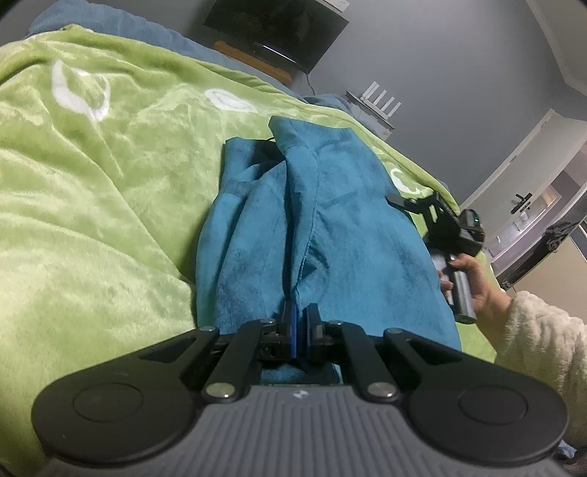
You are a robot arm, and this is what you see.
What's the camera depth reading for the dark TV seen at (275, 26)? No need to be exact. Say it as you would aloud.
One hundred thirty centimetres
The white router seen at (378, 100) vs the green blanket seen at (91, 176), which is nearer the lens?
The green blanket
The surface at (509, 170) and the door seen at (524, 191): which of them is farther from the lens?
The surface at (509, 170)
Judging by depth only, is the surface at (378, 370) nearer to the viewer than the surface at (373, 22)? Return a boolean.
True
